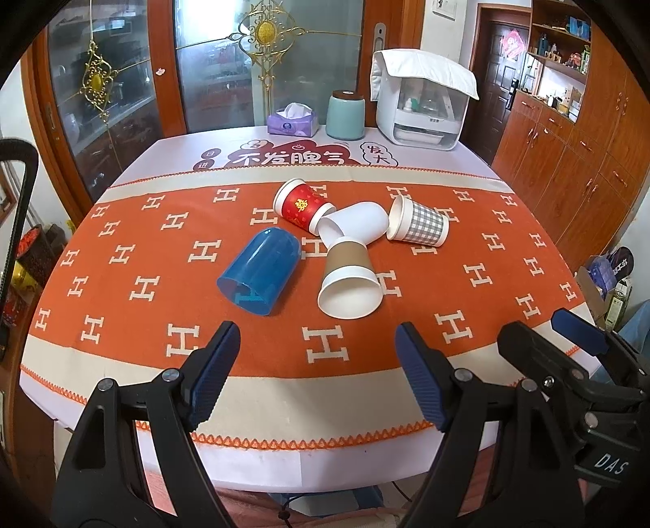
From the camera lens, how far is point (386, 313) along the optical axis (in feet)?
1.011

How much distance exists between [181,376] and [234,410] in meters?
0.193

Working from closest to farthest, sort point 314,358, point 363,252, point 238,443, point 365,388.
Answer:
point 238,443 → point 365,388 → point 314,358 → point 363,252

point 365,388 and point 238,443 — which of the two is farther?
point 365,388

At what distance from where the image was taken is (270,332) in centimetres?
28.5

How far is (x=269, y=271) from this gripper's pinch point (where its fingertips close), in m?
0.164

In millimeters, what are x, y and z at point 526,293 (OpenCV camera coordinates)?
(370, 67, 328)

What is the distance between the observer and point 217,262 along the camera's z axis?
1.147ft

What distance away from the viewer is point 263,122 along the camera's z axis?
2.583 ft

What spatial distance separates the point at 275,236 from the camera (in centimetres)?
31.0

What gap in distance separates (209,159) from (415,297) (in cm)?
58.2

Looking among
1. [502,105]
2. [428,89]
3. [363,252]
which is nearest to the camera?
[363,252]

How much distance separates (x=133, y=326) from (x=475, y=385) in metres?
0.375

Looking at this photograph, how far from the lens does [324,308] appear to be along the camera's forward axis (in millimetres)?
293

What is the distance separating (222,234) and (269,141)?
0.388m

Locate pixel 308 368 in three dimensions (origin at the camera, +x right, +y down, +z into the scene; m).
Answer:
(-0.013, 0.125, 0.258)

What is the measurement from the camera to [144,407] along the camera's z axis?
0.191 ft

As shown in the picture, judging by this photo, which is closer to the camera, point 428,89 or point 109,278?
point 109,278

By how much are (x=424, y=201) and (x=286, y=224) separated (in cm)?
28.8

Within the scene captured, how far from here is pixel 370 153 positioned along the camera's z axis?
2.028 ft

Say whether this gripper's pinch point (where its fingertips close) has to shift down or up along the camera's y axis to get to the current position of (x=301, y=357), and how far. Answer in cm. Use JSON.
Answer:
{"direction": "down", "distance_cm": 8.0}

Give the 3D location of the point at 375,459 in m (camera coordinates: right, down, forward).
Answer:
(0.058, 0.210, 0.189)

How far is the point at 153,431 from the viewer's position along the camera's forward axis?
0.047m

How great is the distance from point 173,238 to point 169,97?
0.621 m

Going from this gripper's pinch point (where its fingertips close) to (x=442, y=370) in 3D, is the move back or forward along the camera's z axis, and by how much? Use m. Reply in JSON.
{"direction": "back", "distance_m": 0.053}

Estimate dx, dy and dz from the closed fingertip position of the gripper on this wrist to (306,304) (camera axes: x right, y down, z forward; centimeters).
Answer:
(-1.6, 2.7, 18.2)

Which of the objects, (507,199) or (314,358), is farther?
(507,199)
